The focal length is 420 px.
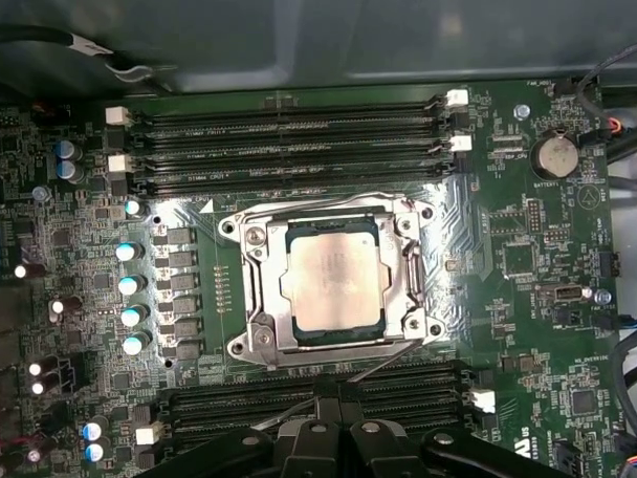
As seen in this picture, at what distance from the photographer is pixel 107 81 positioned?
0.175 metres

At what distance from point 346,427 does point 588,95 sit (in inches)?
7.97

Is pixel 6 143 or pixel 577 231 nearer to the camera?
pixel 6 143

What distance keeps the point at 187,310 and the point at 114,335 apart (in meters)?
0.037

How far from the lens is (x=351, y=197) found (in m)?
0.197

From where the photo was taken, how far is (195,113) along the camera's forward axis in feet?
0.623

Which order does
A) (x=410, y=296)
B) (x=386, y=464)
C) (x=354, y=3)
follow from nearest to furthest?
(x=386, y=464) < (x=354, y=3) < (x=410, y=296)

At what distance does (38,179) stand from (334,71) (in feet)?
0.473

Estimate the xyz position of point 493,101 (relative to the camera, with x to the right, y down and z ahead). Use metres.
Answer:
(0.087, -0.069, 0.206)

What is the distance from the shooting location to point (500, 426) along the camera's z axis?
0.206 metres

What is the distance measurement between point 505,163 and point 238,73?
136mm

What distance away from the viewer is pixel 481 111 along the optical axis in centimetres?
20.6

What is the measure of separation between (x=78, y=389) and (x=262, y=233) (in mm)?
106

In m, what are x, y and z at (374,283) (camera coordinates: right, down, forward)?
(0.026, 0.021, 0.192)

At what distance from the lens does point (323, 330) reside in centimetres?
19.4

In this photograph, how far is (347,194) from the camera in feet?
0.648

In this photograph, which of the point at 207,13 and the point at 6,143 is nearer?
the point at 207,13

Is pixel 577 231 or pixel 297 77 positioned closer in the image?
pixel 297 77

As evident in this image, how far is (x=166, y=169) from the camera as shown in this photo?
18.9 centimetres

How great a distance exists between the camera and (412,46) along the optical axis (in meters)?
0.168

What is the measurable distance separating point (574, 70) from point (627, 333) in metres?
0.136

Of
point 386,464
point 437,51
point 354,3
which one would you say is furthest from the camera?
point 437,51

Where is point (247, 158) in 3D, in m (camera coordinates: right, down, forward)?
(-0.033, -0.037, 0.192)
